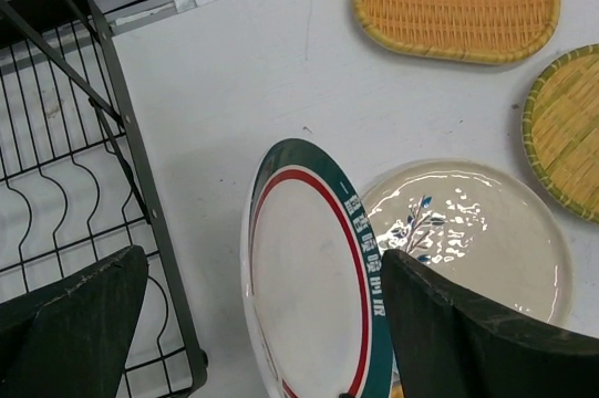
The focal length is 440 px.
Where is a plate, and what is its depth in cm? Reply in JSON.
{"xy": [461, 216], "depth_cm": 40.3}
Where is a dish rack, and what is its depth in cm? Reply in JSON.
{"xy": [43, 188], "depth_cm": 43.0}
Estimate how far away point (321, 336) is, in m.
0.29
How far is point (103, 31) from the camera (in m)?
0.43
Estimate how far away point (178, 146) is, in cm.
43.6
